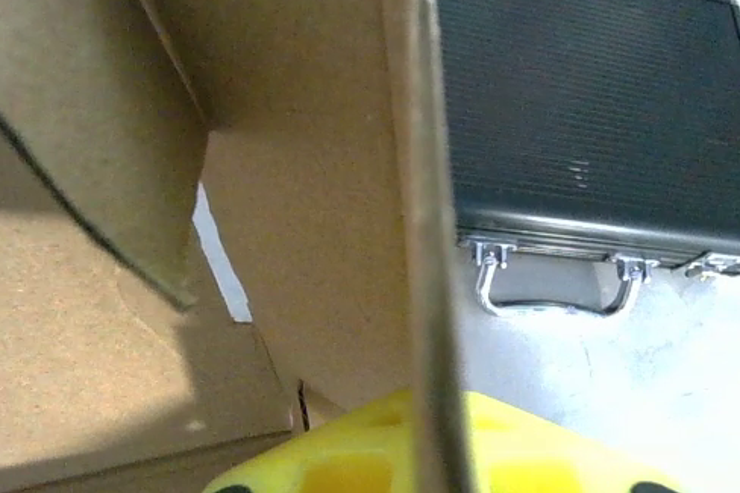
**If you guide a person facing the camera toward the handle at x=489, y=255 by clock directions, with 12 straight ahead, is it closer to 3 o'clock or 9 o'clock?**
9 o'clock

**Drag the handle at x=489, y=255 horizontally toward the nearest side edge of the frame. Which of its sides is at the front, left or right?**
right

